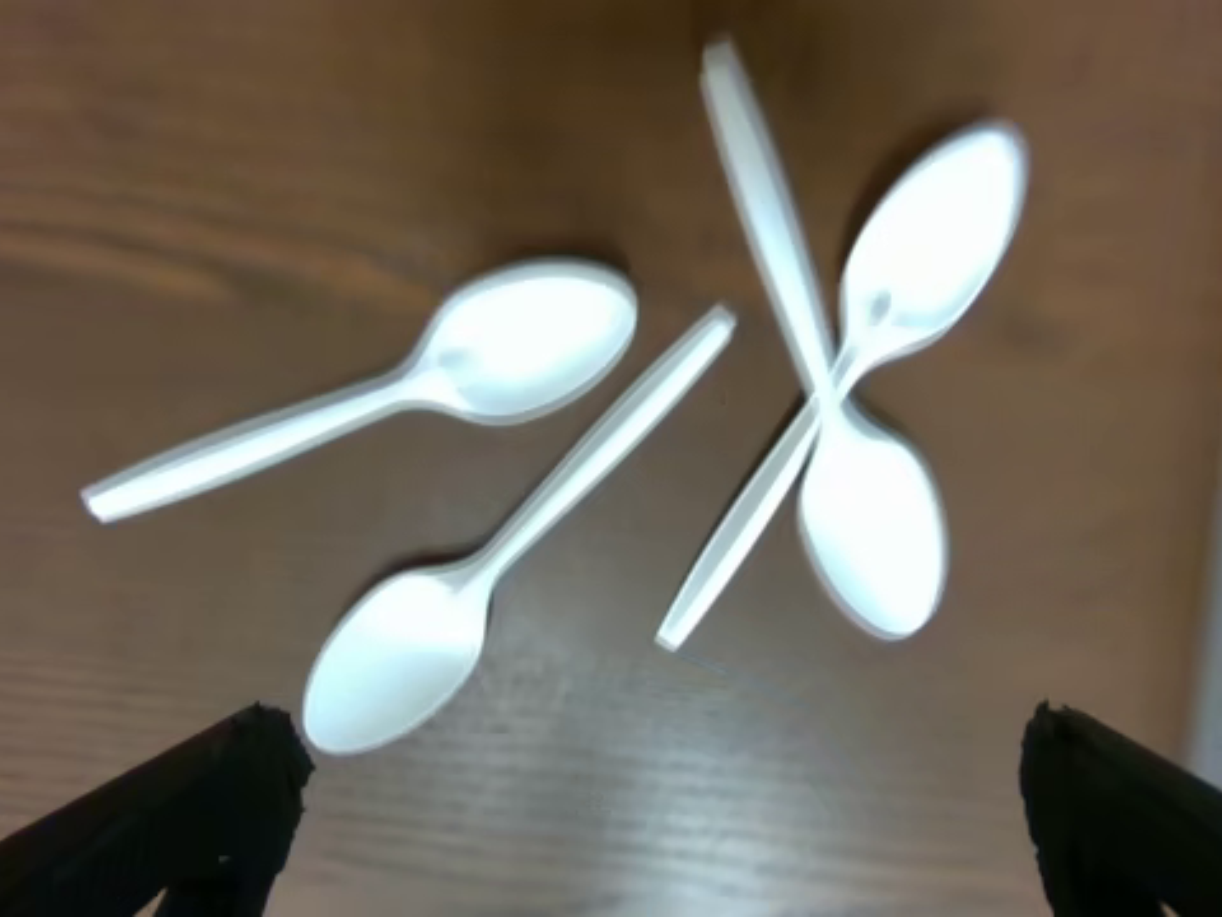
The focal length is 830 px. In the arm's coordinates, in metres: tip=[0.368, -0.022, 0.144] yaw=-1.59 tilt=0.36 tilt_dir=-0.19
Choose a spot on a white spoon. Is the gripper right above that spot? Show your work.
White spoon: at (877, 531)
Spot straight below the gripper: (616, 520)
Gap right in the image ≈ 0.077 m
Gap up in the image ≈ -0.003 m
Image right, in the arm's axes = (cos(yaw), sin(yaw)) = (cos(-1.59), sin(-1.59)) = (-0.019, -1.000)
Image up, in the arm's axes = (-sin(yaw), cos(yaw)) = (1.000, -0.019)
Move = gap right * image right + gap up * image up = 0.077 * (-0.019, -1.000) + (-0.003) * (1.000, -0.019) = (-0.004, -0.077) m
Goal = tip + move = (0.368, -0.022) + (-0.004, -0.077) = (0.364, -0.099) m
Length of the move = sqrt((-0.004)^2 + (-0.077)^2) = 0.077 m
Lined up (within 0.02 m)? 0.077 >= 0.02, so no
